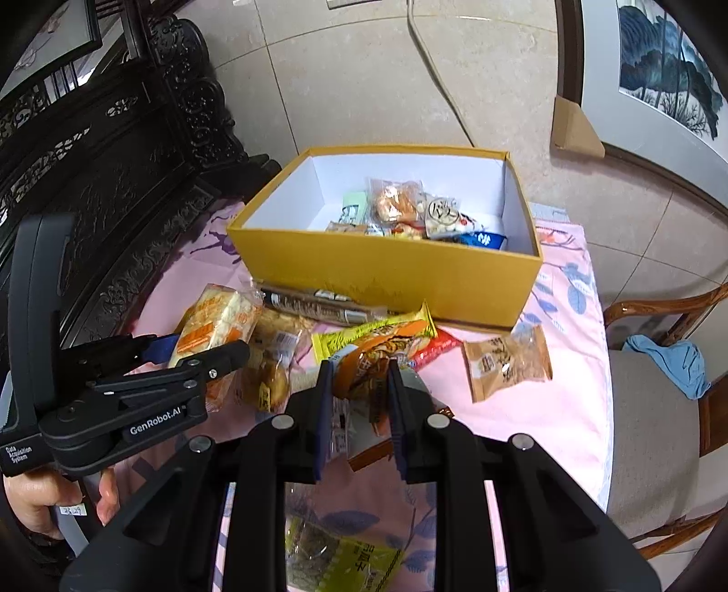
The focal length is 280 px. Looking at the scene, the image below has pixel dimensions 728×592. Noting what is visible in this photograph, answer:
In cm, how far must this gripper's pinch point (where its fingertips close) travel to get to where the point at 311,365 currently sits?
18.9

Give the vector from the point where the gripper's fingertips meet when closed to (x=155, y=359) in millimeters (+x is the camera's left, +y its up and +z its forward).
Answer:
(147, -7, 27)

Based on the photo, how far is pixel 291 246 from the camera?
0.898ft

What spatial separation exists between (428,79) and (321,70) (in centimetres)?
18.0

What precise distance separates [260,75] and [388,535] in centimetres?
68.4

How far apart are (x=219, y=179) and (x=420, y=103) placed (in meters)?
0.418

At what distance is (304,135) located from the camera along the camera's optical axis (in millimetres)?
470

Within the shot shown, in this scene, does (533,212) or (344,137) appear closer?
(533,212)

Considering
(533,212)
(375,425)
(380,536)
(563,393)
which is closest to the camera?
(375,425)

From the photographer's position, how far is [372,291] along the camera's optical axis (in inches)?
11.43

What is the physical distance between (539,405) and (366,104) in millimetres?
497

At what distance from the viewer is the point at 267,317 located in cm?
33.3

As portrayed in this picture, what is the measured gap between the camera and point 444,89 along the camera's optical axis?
33.5cm

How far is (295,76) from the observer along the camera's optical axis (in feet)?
1.208

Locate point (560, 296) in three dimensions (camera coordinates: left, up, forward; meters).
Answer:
(-0.261, 0.002, 0.300)

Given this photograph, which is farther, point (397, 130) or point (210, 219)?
point (210, 219)

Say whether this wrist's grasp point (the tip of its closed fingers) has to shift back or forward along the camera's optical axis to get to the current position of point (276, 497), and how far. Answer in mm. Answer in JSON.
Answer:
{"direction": "back", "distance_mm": 81}

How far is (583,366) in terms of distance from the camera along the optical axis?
0.773 ft

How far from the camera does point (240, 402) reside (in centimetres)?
28.6

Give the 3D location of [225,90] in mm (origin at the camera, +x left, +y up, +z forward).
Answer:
(277, 422, 403)

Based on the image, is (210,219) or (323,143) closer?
(323,143)

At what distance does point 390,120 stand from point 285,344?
0.393 meters

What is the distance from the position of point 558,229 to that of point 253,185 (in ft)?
1.855

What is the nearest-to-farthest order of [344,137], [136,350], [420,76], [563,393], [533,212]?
[136,350] → [563,393] → [420,76] → [533,212] → [344,137]

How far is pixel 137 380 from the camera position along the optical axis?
9.7 centimetres

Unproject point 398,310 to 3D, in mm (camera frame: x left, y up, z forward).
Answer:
(-41, -13, 304)

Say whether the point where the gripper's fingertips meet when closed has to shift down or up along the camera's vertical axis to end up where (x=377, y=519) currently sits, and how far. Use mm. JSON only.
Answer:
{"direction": "down", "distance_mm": 162}
